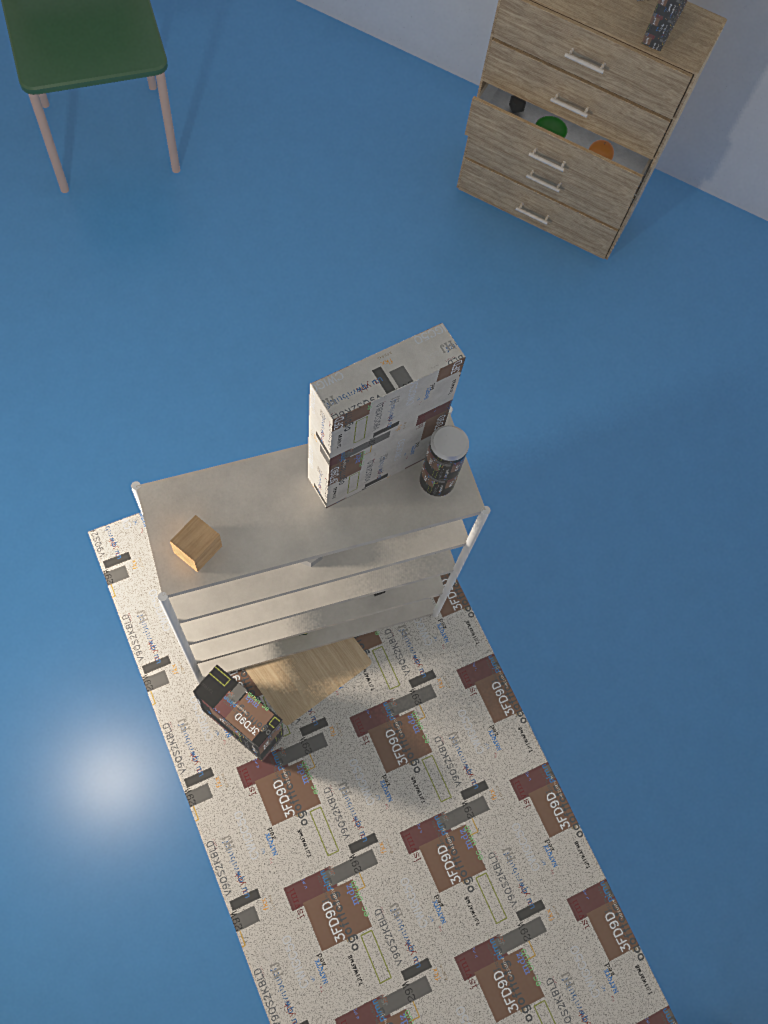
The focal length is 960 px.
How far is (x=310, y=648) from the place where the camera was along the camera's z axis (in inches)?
73.85

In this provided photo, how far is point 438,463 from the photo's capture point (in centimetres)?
130.8

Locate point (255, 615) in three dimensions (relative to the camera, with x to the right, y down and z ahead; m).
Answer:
(-0.214, 0.173, 1.605)

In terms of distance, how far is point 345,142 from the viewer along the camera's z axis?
343.8cm

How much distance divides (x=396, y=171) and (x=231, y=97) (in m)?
0.66

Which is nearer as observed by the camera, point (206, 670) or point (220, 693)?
point (220, 693)

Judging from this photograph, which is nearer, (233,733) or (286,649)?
(233,733)

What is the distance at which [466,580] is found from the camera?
286.7cm

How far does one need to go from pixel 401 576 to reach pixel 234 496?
0.39 meters

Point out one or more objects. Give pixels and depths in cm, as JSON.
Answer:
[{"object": "box", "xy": [380, 413], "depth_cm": 119.0}, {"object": "can", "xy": [443, 460], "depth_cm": 129.3}]

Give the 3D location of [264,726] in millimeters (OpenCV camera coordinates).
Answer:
(-203, 364, 1636)

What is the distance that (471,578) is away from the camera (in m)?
2.87

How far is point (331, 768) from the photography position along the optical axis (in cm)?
180.4

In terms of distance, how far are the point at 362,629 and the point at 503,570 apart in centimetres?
107.3

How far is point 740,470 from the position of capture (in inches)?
121.29

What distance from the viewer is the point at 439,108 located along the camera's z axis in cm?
353.3

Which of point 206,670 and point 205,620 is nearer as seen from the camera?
point 205,620

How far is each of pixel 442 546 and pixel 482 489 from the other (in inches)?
57.92
